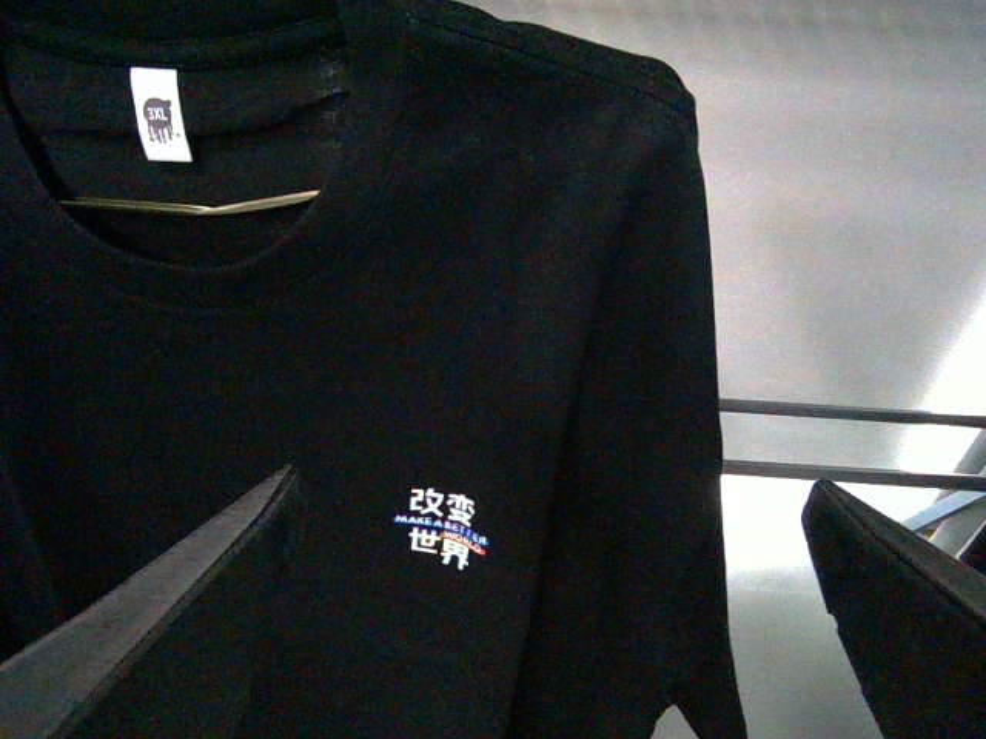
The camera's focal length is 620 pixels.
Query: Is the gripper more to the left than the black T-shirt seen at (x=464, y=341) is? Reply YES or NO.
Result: NO
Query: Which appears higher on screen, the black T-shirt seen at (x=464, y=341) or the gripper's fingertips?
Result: In the photo, the black T-shirt seen at (x=464, y=341) appears higher than the gripper's fingertips.
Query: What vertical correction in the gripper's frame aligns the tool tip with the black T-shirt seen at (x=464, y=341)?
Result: Move the gripper 5.3 centimeters down.
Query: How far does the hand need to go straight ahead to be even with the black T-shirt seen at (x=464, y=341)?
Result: 16.1 centimeters along the approach axis.
